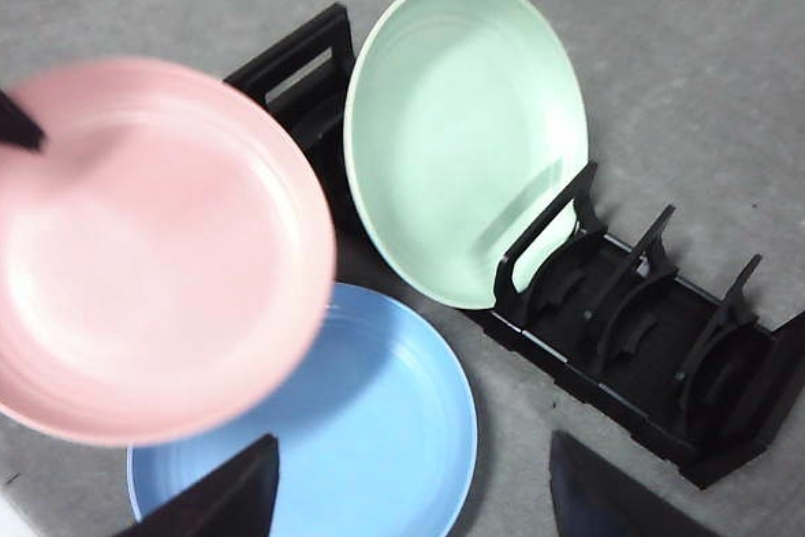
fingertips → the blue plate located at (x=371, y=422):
26.1 cm
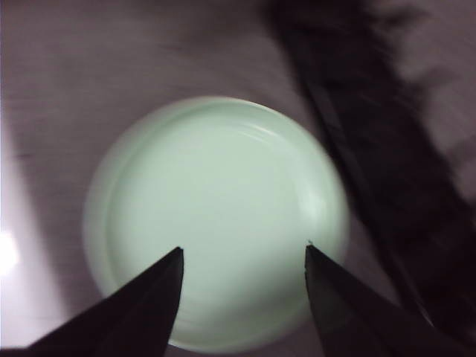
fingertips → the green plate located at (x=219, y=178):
18.4 cm
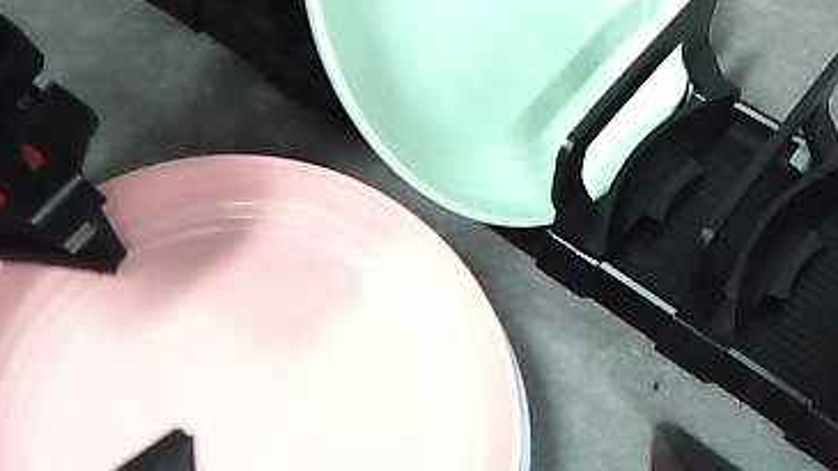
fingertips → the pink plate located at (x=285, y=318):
28.6 cm
